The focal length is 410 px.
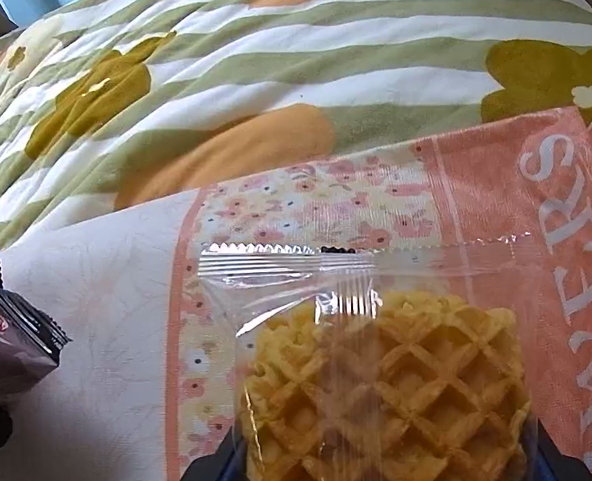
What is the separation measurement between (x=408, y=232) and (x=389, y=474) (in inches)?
3.61

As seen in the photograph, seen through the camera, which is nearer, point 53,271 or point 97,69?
point 53,271

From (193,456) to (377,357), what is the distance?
0.257 feet

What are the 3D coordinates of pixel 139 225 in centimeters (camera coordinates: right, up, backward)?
(-7.7, 1.0, -19.0)

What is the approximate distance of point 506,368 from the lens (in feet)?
0.326

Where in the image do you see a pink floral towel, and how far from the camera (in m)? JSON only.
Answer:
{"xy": [584, 272], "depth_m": 0.108}

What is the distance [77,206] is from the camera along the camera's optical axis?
435 millimetres

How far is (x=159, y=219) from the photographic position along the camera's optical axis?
189mm

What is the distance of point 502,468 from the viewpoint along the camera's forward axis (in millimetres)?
84

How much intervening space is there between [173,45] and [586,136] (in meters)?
0.629

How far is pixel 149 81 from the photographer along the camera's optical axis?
0.558 m

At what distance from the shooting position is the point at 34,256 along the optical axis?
7.95 inches

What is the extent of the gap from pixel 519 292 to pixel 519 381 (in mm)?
39

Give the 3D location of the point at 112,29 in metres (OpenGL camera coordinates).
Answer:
(-0.404, 0.453, -0.720)

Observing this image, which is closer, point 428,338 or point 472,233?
point 428,338

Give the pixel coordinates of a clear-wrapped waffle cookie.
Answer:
(390, 445)

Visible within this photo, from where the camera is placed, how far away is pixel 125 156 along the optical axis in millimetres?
453

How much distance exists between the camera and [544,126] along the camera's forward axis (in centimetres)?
14.7

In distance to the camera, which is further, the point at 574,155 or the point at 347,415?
the point at 574,155
